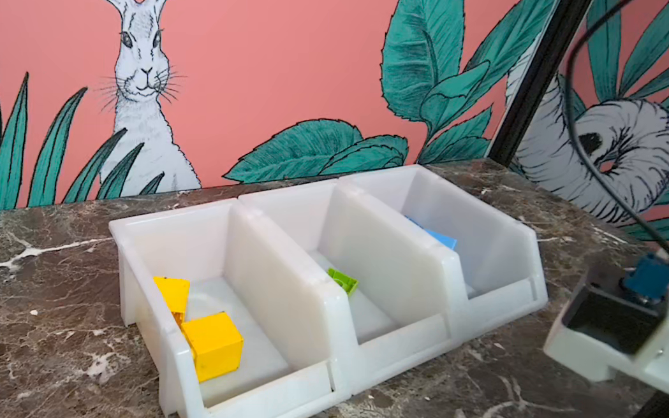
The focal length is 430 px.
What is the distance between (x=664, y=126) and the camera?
29.92 inches

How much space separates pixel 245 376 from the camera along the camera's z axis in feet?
1.05

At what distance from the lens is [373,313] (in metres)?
0.42

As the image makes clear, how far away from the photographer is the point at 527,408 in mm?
383

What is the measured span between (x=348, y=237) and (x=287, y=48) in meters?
0.27

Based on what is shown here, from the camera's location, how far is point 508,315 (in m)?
0.43

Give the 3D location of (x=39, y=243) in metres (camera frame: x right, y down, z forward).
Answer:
(-0.299, 0.030, 0.379)

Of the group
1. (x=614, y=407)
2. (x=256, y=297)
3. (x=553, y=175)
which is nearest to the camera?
(x=256, y=297)

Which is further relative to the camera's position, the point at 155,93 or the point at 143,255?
the point at 155,93

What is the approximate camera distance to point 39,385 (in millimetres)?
258

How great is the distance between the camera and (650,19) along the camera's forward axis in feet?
2.51

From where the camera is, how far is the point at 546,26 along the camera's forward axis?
0.85 meters

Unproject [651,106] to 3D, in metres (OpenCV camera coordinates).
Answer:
(0.423, -0.126, 0.769)

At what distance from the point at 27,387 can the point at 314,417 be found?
21.1 cm

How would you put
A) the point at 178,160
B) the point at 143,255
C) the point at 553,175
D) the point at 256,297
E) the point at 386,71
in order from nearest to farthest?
the point at 143,255, the point at 256,297, the point at 178,160, the point at 386,71, the point at 553,175

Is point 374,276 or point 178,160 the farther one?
point 178,160

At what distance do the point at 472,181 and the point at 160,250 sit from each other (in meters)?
0.55

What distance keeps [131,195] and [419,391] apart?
16.02 inches

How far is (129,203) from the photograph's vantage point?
1.567ft

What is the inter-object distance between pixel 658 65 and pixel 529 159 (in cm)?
20.2

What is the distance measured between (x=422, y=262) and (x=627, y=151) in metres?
0.54

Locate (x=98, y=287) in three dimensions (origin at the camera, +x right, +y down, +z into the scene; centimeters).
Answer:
(-21.6, 6.6, 35.3)

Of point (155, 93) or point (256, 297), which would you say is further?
point (155, 93)
